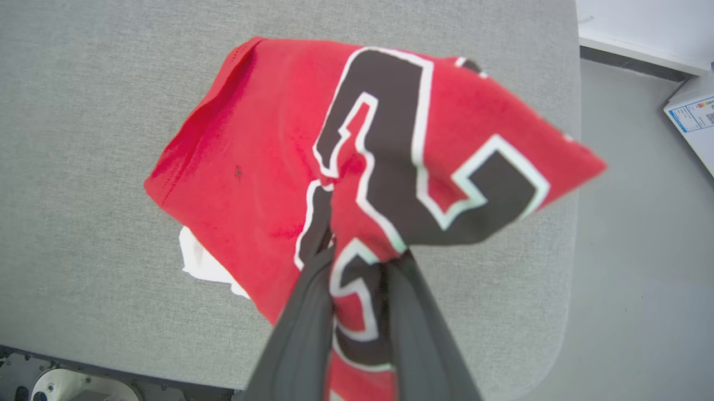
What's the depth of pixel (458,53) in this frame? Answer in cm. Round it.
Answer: Roughly 25cm.
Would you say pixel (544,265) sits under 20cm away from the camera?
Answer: No.
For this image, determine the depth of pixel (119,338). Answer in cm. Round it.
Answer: Roughly 22cm.
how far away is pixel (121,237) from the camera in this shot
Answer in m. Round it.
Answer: Roughly 0.21m.
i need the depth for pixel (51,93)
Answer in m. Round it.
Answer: Roughly 0.21m.
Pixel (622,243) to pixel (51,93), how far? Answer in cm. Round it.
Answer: Roughly 105cm.
